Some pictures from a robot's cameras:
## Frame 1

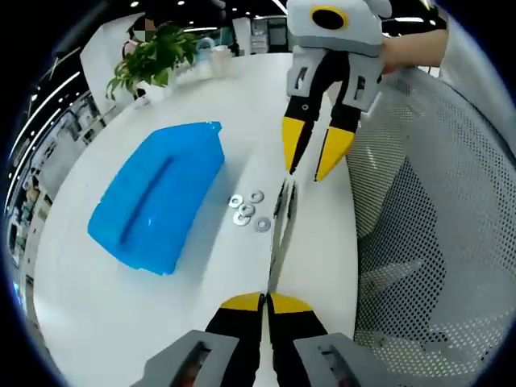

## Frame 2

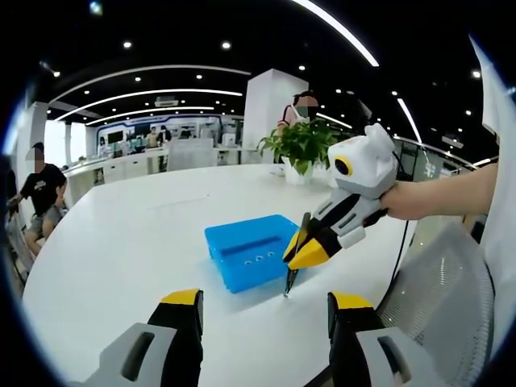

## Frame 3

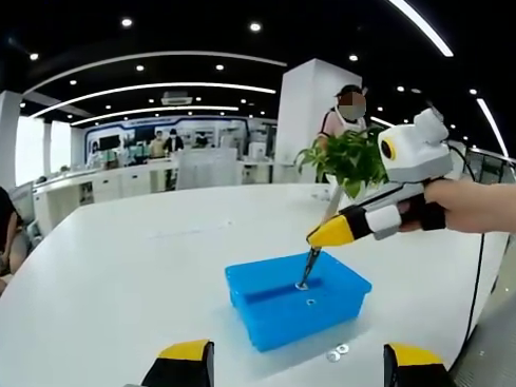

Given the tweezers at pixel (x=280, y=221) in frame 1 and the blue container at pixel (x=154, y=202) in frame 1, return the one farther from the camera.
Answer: the blue container
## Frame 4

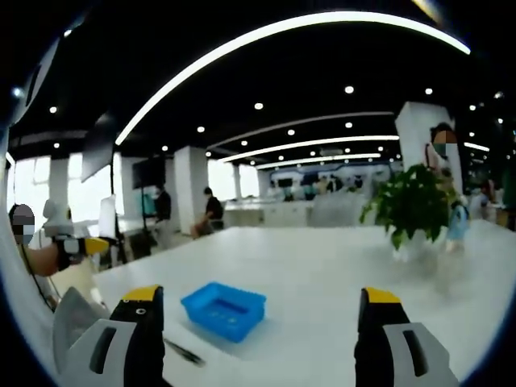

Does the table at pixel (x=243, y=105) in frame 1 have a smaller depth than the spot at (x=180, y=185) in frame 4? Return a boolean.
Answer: true
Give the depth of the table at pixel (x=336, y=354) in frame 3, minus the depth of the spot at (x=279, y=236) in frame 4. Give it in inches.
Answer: -34.1 inches
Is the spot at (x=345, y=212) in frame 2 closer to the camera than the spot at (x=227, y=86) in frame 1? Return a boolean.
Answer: true
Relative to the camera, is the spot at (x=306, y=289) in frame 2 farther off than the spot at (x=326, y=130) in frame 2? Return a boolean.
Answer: false
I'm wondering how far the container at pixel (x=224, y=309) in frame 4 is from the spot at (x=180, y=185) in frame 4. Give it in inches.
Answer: 161.2 inches
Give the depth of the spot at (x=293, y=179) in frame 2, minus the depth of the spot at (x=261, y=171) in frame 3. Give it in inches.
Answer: -118.5 inches
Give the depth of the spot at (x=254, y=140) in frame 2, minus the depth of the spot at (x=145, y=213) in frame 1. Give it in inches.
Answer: 116.2 inches
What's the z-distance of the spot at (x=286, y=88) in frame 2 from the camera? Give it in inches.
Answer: 103.6 inches
